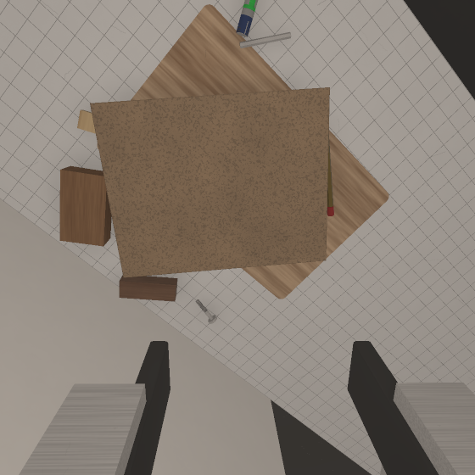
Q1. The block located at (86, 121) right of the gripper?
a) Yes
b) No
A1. b

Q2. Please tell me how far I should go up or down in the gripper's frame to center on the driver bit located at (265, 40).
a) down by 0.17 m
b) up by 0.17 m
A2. b

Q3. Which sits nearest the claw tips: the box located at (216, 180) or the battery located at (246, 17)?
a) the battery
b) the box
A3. b

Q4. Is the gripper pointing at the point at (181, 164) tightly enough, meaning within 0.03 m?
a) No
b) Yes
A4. a

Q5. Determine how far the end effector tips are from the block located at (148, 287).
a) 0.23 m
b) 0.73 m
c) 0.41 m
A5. c

